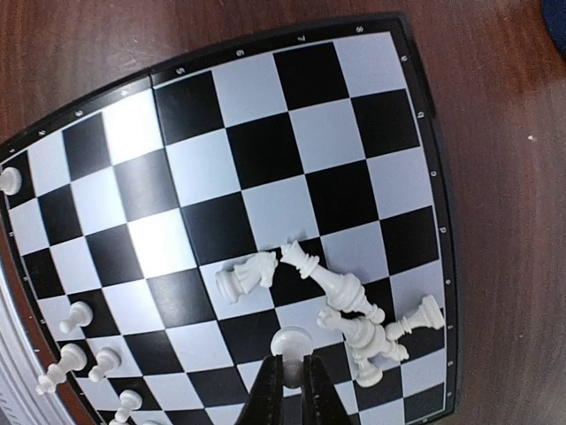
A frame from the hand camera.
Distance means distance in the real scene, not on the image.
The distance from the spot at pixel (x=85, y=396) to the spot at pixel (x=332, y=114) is two hundred fifty-four millimetres.
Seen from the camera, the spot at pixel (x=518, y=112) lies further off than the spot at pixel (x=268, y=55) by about twenty-three millimetres.
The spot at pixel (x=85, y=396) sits one hundred fifty-eight millimetres from the camera.
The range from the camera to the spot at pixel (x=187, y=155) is one hundred forty-one millimetres.
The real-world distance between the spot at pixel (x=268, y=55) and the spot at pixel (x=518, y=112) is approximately one hundred seventy-three millimetres.
